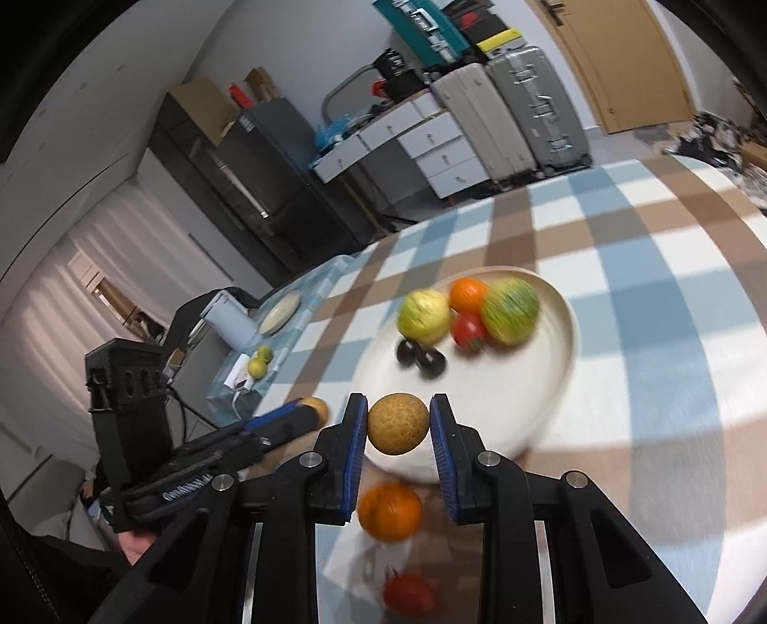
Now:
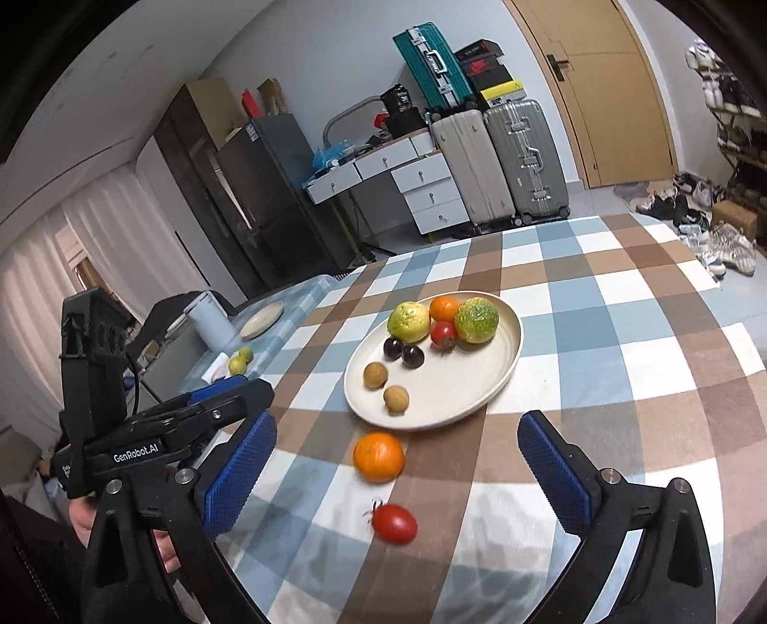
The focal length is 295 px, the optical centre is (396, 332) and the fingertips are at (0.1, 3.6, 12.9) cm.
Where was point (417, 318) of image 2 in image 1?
[434, 312]
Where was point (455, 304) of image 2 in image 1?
[480, 289]
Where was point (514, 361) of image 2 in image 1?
[566, 367]
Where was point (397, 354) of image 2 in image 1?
[412, 359]
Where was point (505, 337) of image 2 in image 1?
[551, 330]
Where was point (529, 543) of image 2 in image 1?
out of view
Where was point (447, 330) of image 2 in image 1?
[473, 327]
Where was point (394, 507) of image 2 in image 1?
[409, 578]
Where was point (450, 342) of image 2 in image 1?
[477, 342]
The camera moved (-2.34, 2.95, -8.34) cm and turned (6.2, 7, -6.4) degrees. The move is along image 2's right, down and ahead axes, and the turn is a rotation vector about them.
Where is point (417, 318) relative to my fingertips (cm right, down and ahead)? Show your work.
In image 1: (434, 312)
Lens distortion: small
Without the rotation = (434, 312) rotated by (-6.2, -7, 6.4) degrees = (398, 346)
Shift in y = 346 − 318 = 28 px
Pixels from centre = 346 − 332 = 14 px
Depth = (focal length × move down − pixels from centre × move ahead) ÷ shift = (295 × 2.95 − 14 × (-8.34)) ÷ 28 = (870.25 − (-116.76)) ÷ 28 = 987.01 ÷ 28 = 35.3 cm
Right of the camera = (x − centre x) × depth ÷ focal length = (417 − 396) × 35.3 ÷ 295 = 2.5 cm
Down from the camera = (y − centre y) × depth ÷ focal length = (318 − 332) × 35.3 ÷ 295 = -1.7 cm
From the fingertips = (right, down, depth) − fingertips = (2.5, -1.7, 35.3) − (0.1, 3.6, 12.9) = (2.4, -5.3, 22.4) cm
Would the fingertips close on that exact spot? no
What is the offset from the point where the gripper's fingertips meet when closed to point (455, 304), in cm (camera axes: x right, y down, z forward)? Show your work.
In image 1: (480, 289)
Lens distortion: small
Without the rotation = (480, 289) rotated by (-6.2, -7, 6.4) degrees = (444, 329)
Shift in y = 329 − 304 = 25 px
Pixels from centre = 329 − 332 = -3 px
Depth = (focal length × move down − pixels from centre × move ahead) ÷ shift = (295 × 2.95 − (-3) × (-8.34)) ÷ 25 = (870.25 − 25.02) ÷ 25 = 845.23 ÷ 25 = 33.8 cm
Right of the camera = (x − centre x) × depth ÷ focal length = (455 − 396) × 33.8 ÷ 295 = 6.8 cm
Down from the camera = (y − centre y) × depth ÷ focal length = (304 − 332) × 33.8 ÷ 295 = -3.2 cm
From the fingertips = (right, down, depth) − fingertips = (6.8, -3.2, 33.8) − (0.1, 3.6, 12.9) = (6.7, -6.8, 20.9) cm
Would the fingertips close on that exact spot? no
